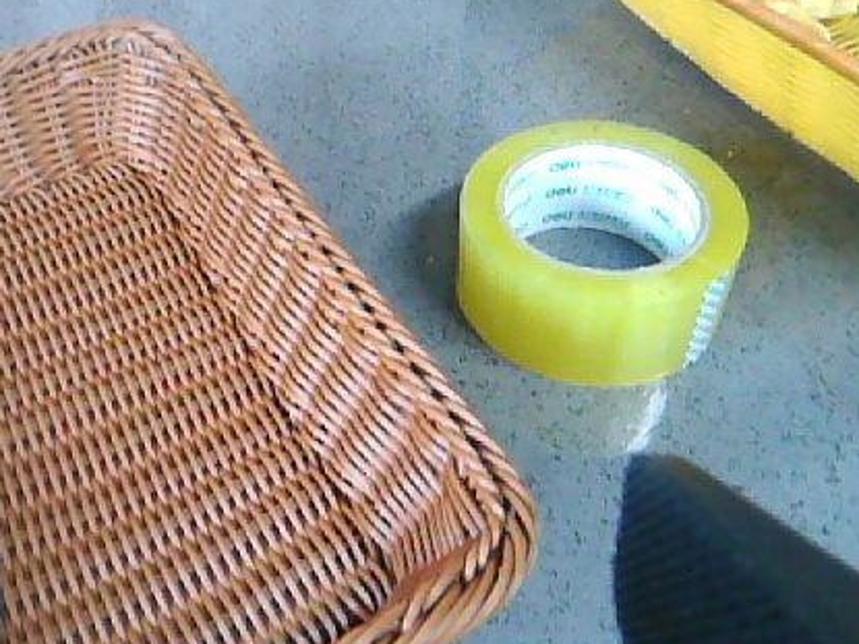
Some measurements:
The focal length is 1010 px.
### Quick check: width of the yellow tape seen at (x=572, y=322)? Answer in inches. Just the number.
4.1

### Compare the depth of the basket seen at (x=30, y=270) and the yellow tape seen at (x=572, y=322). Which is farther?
basket

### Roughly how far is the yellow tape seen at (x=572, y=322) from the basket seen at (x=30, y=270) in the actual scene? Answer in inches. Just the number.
9.3

